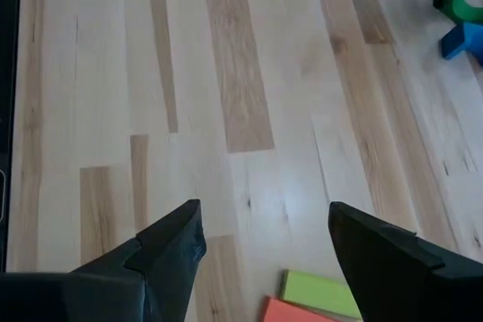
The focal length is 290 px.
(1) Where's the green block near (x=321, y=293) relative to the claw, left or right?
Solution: right
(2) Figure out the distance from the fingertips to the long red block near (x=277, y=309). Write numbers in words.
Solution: fifteen centimetres
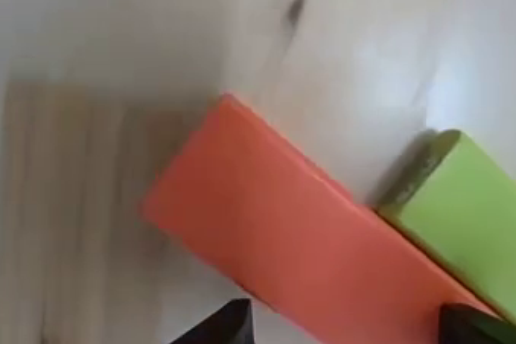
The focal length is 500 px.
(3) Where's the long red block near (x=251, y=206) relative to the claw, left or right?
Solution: left
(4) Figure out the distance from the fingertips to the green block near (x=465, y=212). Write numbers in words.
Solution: three centimetres
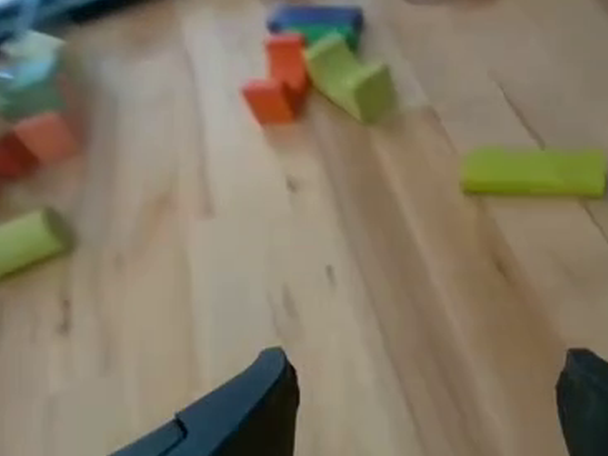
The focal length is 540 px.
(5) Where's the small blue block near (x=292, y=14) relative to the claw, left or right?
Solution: left
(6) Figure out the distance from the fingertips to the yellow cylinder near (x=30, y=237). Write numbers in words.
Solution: thirty-two centimetres
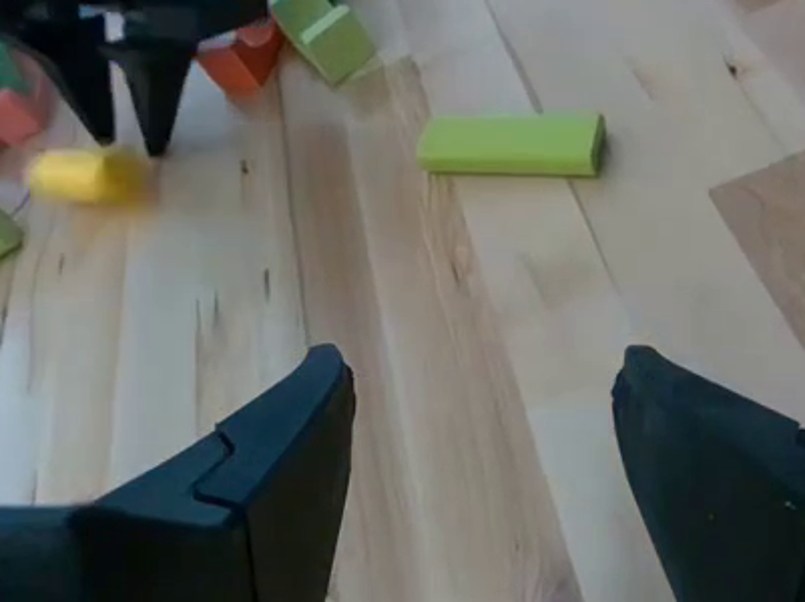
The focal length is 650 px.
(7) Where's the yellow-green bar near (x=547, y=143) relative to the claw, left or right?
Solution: right
